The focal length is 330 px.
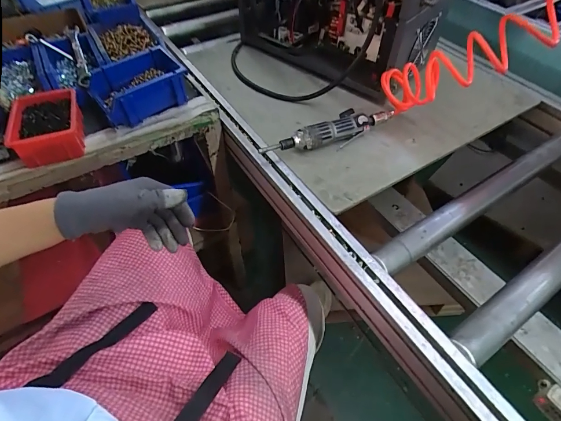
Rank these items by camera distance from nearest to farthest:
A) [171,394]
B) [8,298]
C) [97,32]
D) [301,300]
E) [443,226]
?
[171,394]
[443,226]
[301,300]
[97,32]
[8,298]

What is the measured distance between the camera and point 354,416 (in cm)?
99.4

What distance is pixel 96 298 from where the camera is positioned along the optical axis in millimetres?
508

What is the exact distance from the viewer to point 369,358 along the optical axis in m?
1.093

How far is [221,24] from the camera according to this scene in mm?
983

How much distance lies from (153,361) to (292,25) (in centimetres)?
73.9

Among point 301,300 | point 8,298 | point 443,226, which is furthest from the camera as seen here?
point 8,298

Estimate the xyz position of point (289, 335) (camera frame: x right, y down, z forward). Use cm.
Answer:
(1.4, 20.2, 54.6)

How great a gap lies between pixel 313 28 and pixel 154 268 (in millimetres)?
685

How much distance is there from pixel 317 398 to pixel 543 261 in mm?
765

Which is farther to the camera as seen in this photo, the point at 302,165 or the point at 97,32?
the point at 97,32

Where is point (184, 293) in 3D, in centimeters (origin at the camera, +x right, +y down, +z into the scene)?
(-17.0, 14.7, 60.0)

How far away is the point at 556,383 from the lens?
60.6cm

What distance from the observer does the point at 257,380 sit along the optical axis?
47.4 cm

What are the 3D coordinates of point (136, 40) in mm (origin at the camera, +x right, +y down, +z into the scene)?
(-307, -364, 705)

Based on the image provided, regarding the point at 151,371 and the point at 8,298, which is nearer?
the point at 151,371

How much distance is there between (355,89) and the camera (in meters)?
0.730

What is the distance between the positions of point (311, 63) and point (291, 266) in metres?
0.585

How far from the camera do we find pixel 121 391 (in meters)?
0.450

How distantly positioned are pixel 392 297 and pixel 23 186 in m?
0.595

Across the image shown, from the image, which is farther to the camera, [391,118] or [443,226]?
[391,118]

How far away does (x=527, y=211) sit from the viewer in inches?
57.14

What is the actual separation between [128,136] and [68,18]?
0.437 meters
